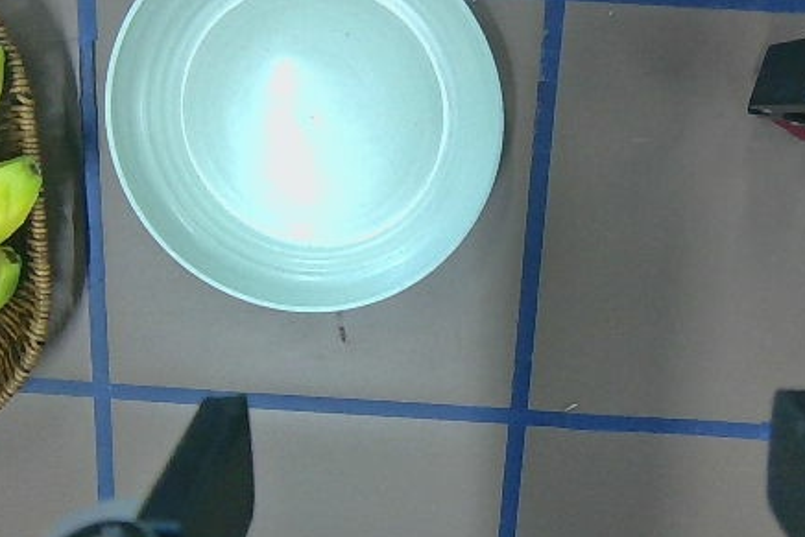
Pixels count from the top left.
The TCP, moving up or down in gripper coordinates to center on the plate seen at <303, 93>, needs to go 1.4 in up.
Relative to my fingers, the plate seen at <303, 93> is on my left.
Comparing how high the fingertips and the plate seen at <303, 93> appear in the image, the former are lower.
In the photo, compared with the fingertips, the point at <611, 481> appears lower.
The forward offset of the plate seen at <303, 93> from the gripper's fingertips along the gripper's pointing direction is 11.5 in.
